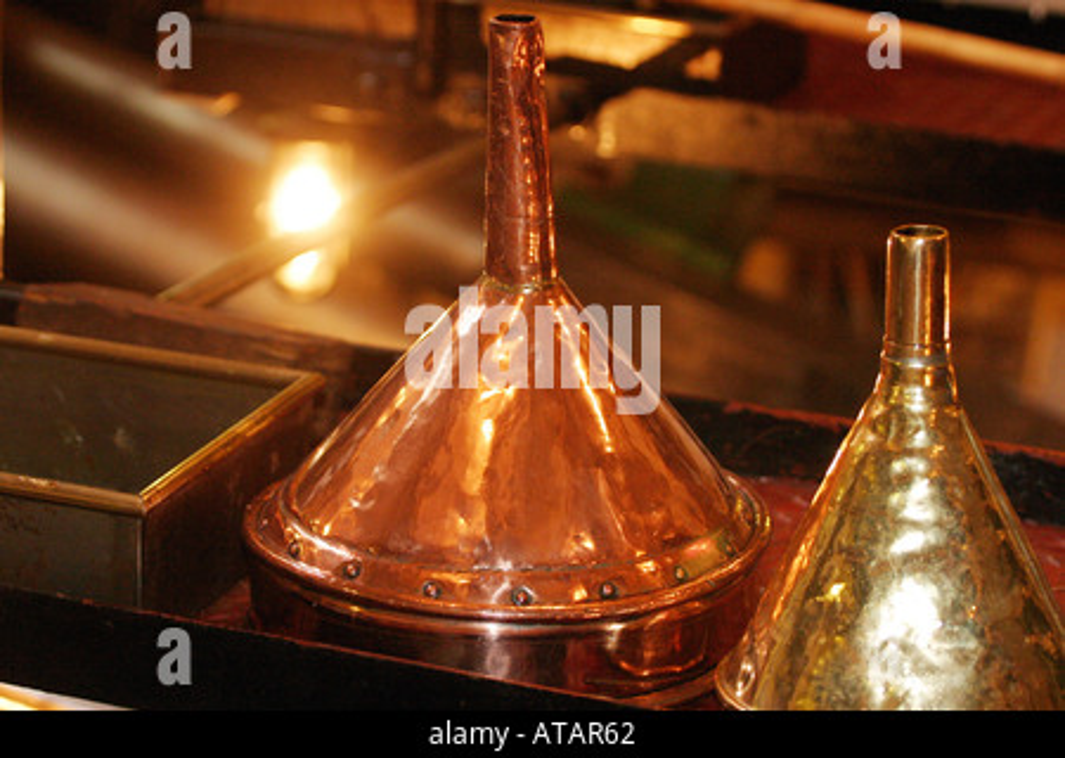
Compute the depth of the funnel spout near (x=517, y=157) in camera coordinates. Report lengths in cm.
100.8 centimeters.
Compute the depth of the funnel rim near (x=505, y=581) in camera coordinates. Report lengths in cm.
96.0 centimeters.
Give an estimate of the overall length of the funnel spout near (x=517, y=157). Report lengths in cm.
11.0 centimeters.
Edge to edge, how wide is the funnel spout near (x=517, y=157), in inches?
1.0 inches.
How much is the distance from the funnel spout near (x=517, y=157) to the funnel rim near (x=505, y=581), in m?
0.175 meters.
